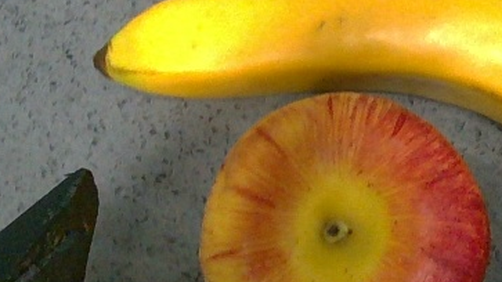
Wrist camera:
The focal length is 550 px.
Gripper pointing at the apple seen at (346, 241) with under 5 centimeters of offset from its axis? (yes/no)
Yes.
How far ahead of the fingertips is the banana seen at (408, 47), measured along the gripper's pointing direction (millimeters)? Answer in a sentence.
The along-axis distance from the fingertips to the banana seen at (408, 47) works out to 62 millimeters.
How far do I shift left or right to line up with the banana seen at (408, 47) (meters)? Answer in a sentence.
Seen from the wrist camera, the banana seen at (408, 47) is offset from the fingertips by 0.031 meters to the right.
